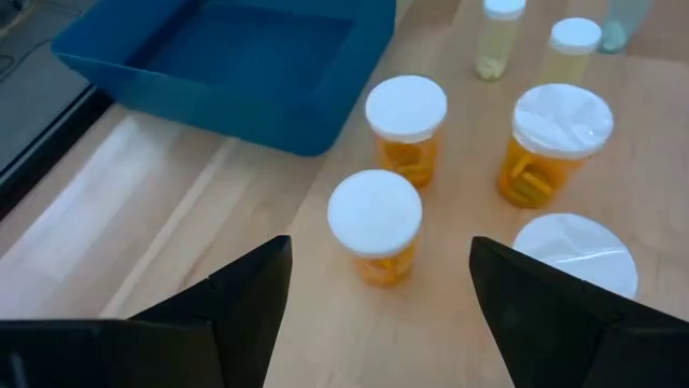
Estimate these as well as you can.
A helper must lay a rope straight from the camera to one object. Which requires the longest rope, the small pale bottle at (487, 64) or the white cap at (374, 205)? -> the small pale bottle
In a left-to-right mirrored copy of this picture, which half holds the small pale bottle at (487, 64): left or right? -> left
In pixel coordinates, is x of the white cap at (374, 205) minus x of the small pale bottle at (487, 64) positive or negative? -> negative
